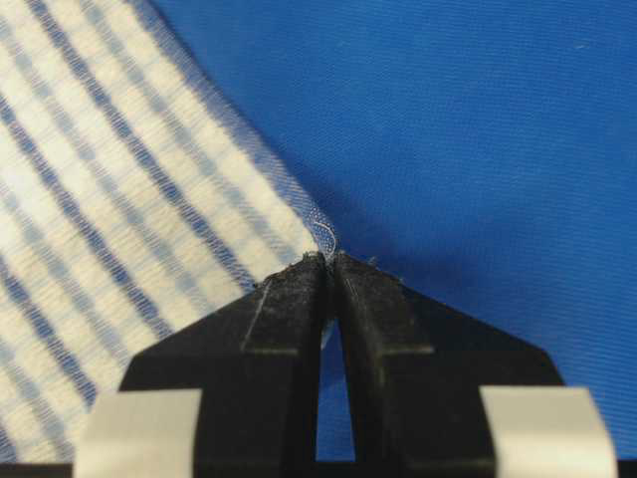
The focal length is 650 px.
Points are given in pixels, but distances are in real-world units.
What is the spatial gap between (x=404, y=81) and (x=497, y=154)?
0.034 metres

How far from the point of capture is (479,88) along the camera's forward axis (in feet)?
0.598

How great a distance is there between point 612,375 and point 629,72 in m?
0.084

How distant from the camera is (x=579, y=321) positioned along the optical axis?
167 mm

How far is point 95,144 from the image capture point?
0.622 ft

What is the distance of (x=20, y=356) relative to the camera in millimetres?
182

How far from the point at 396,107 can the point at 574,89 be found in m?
0.050

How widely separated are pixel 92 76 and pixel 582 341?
0.157 meters

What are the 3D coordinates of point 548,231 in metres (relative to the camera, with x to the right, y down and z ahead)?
(0.063, -0.004, 0.173)

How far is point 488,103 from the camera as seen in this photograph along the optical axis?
0.595ft

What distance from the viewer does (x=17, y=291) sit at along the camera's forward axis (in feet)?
0.605

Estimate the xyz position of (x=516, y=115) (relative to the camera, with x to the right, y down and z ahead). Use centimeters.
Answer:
(5.6, -3.7, 18.0)

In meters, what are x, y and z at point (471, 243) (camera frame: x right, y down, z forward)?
(0.042, -0.001, 0.174)

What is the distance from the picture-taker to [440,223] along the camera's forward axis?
17.6cm

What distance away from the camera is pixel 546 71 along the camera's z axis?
0.182 metres

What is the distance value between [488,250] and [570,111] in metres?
0.046

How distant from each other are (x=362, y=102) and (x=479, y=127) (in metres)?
0.033

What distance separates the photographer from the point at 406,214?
0.582ft
